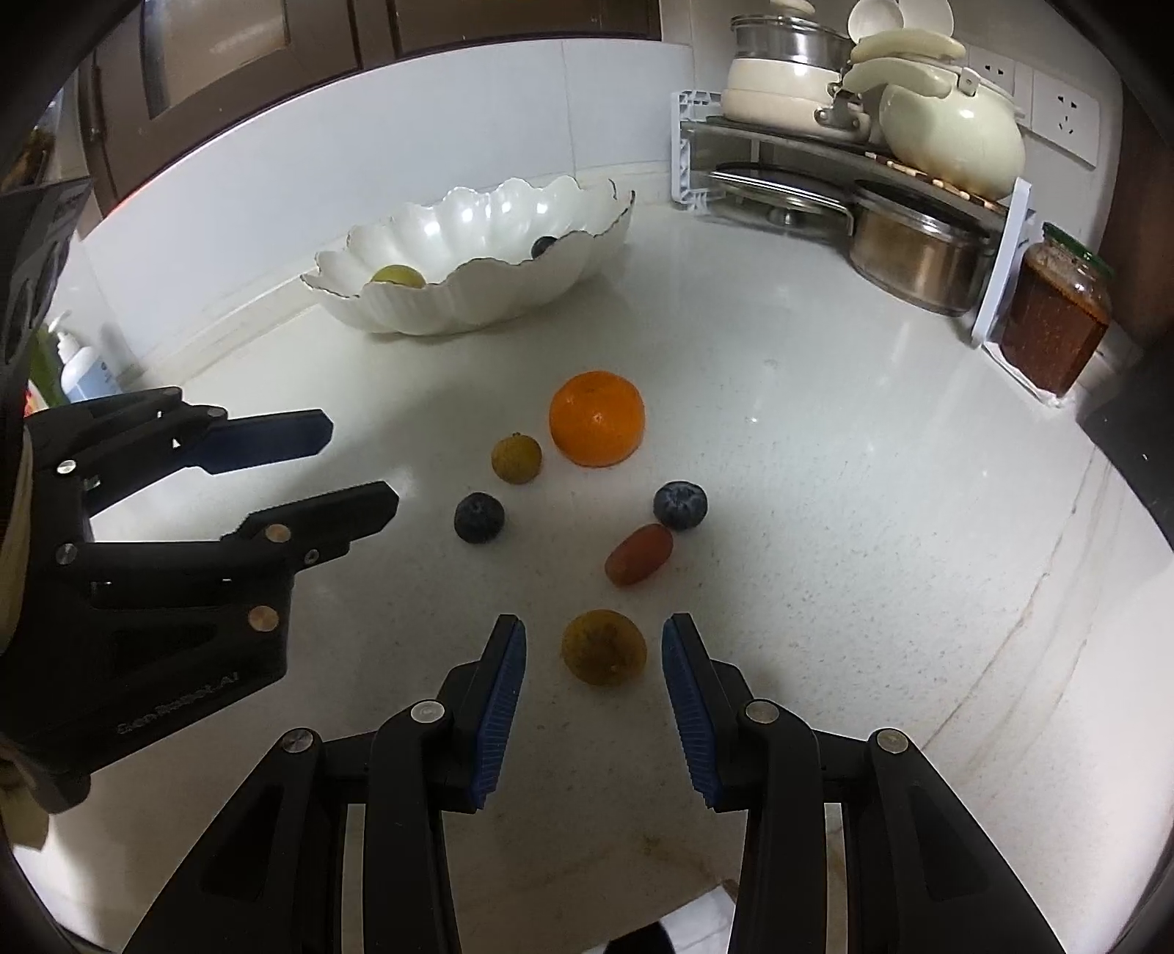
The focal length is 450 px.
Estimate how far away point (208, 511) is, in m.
0.221
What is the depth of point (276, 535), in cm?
9.3
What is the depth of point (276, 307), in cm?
37.7
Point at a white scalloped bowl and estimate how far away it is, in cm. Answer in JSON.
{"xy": [514, 287], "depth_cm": 25.8}
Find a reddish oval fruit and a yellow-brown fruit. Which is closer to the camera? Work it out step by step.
Reddish oval fruit: pixel (639, 555), depth ≈ 16.9 cm
Yellow-brown fruit: pixel (604, 648), depth ≈ 13.9 cm
Depths: 13.9 < 16.9
Closer to the camera: yellow-brown fruit
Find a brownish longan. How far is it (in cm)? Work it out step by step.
Position in the image: (516, 459)
Edge pixels: (494, 471), (541, 448)
Apparent span = √((541 − 494)² + (471 − 448)²) = 52 px
Physical span ≈ 2.4 cm
Distance from the camera = focal length × physical span ÷ apparent span = 450 × 2.4 ÷ 52 = 20.8 cm
